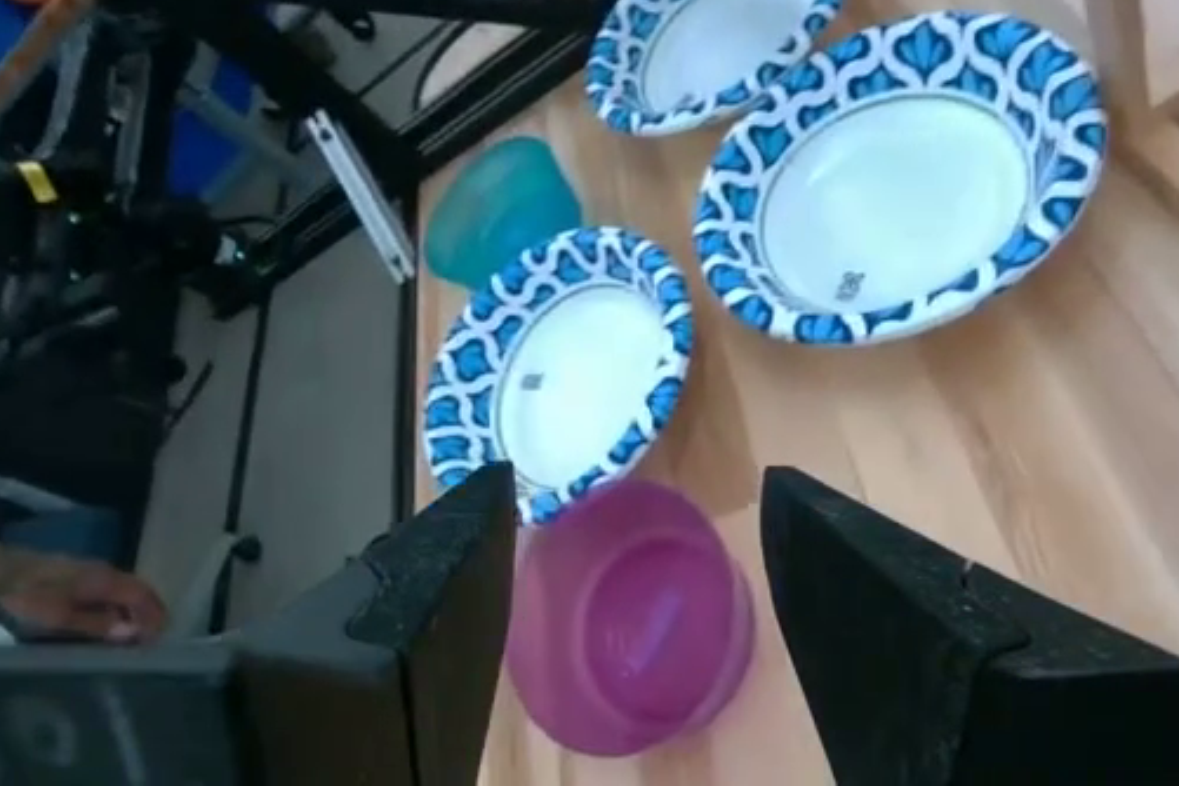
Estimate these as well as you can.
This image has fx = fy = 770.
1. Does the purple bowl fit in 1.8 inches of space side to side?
No
